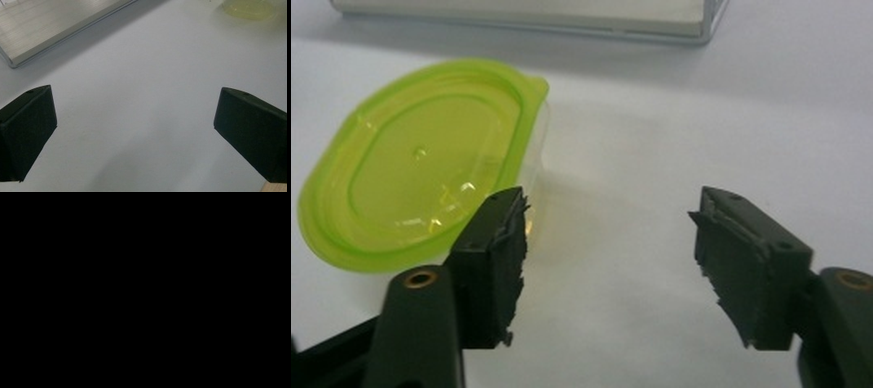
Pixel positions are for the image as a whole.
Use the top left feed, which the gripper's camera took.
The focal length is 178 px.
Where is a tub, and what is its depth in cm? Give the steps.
Pixel: (249, 9)
Opposite edges: (224, 10), (276, 10)
Size in the image = 276 − 224 = 52 px
Actual size ≈ 7.5 cm
Depth = focal length × actual size ÷ size in the image = 178 × 7.5 ÷ 52 = 25.7 cm
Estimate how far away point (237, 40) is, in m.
0.230
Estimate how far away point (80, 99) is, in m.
0.190
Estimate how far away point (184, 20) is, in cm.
26.4
